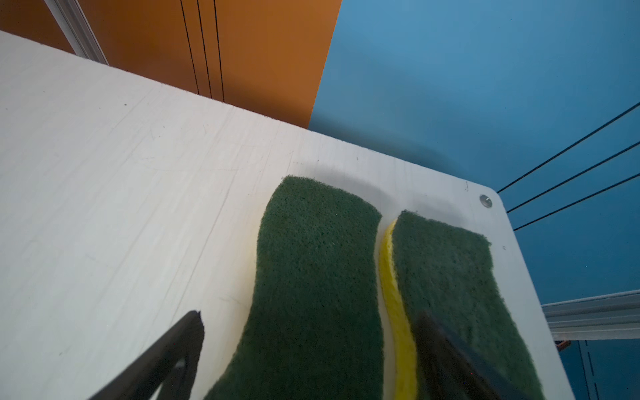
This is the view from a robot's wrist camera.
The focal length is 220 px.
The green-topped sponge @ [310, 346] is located 11 millimetres from the end effector's fingertips.
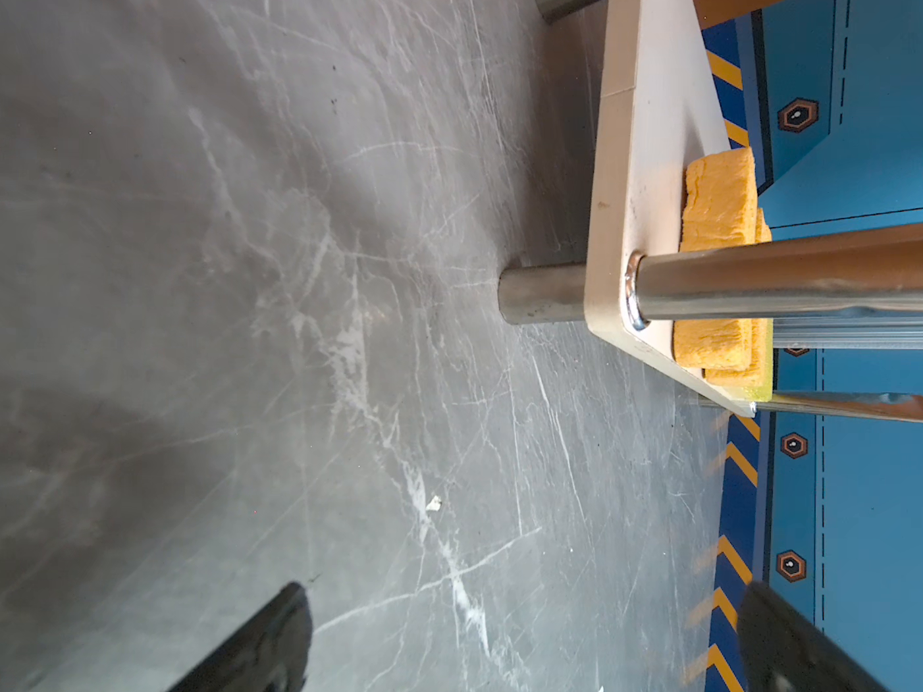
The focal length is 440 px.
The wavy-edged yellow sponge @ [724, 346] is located 165 millimetres from the end effector's fingertips.
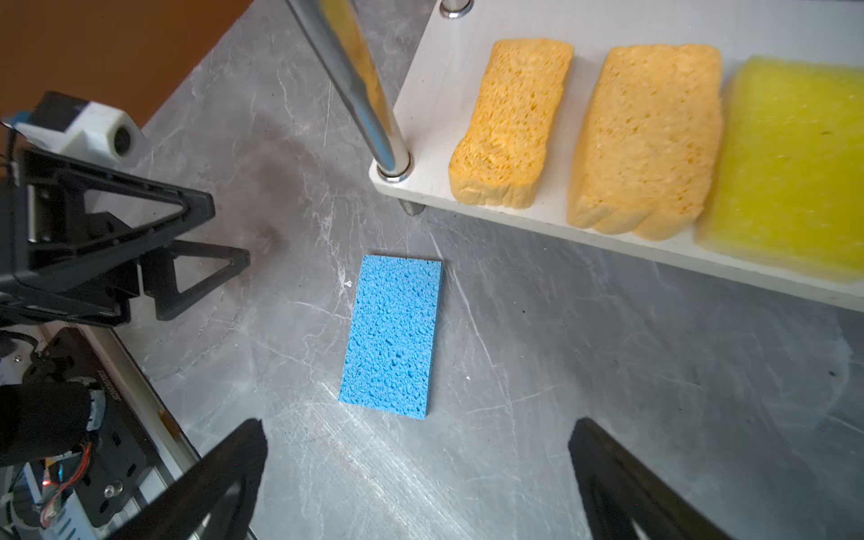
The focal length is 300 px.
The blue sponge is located 162 millimetres from the end effector's fingertips.
